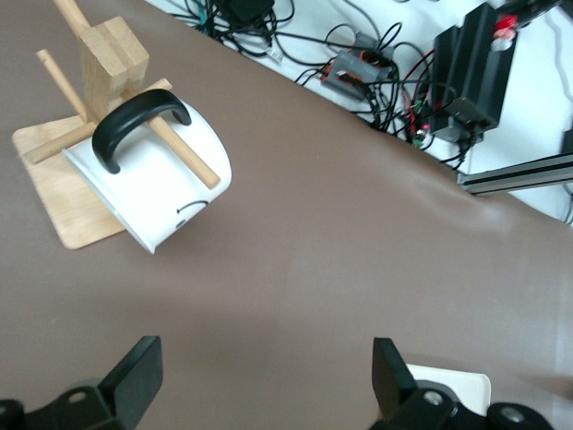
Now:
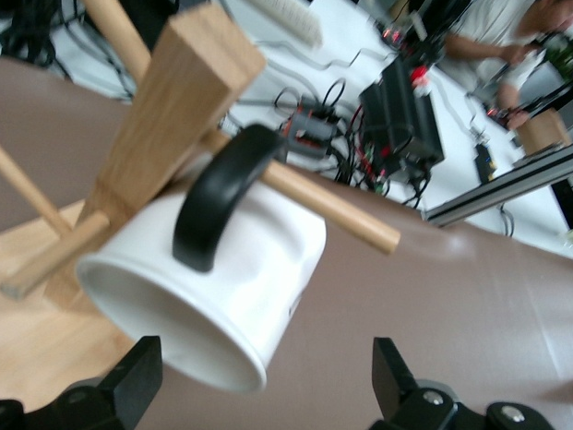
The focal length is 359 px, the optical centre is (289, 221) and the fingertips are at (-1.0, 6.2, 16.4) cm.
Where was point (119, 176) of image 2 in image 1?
[92, 104]
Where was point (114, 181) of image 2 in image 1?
[92, 106]
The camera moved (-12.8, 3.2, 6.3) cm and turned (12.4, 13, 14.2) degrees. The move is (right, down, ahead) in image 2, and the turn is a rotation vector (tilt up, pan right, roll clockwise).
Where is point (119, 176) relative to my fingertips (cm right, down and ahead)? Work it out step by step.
Same point in image 1: (92, 104)
Lens distortion: small
With the camera's turn undone = (92, 104) rotated by (-12.4, -13, -14.2) degrees = (-39, 241)
Parallax in x = -39 - 119 = -158 px
Pixels from centre = -39 - 289 = -328 px
Depth = (focal length * move right - pixels from centre * move ahead) / parallax = (359 * (-12.8) - (-328) * 6.3) / (-158) = (-4595.2 - (-2066.4)) / (-158) = -2528.8 / (-158) = 16.0 cm
Right of the camera = (x - centre x) * depth / focal length = (119 - 289) * 16.0 / 359 = -7.6 cm
Down from the camera = (y - centre y) * depth / focal length = (176 - 221) * 16.0 / 359 = -2.0 cm
Offset = (right, down, depth) - fingertips = (-7.6, -2.0, 16.0) - (-1.0, 6.2, 16.4) = (-6.6, -8.2, -0.4) cm
Would closing now pinch that exact spot? no
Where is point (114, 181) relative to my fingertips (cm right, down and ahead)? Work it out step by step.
Same point in image 1: (92, 106)
Lens distortion: small
With the camera's turn undone = (92, 106) rotated by (-12.4, -13, -14.2) degrees = (-39, 243)
Parallax in x = -39 - 114 = -153 px
Pixels from centre = -39 - 289 = -328 px
Depth = (focal length * move right - pixels from centre * move ahead) / parallax = (359 * (-12.8) - (-328) * 6.3) / (-153) = (-4595.2 - (-2066.4)) / (-153) = -2528.8 / (-153) = 16.5 cm
Right of the camera = (x - centre x) * depth / focal length = (114 - 289) * 16.5 / 359 = -8.0 cm
Down from the camera = (y - centre y) * depth / focal length = (181 - 221) * 16.5 / 359 = -1.8 cm
Offset = (right, down, depth) - fingertips = (-8.0, -1.8, 16.5) - (-1.0, 6.2, 16.4) = (-7.0, -8.0, 0.1) cm
Would closing now pinch that exact spot? no
